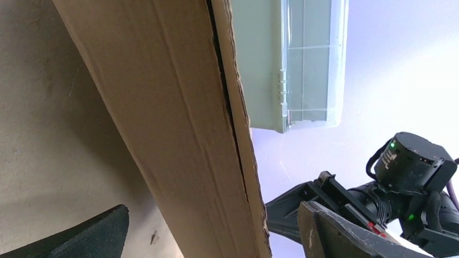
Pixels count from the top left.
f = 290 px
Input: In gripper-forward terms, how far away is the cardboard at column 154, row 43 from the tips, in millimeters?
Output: Approx. 40 millimeters.
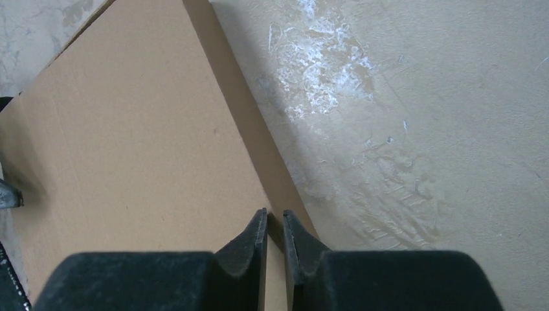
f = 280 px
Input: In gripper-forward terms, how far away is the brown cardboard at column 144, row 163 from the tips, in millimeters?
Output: Approx. 44 millimeters.
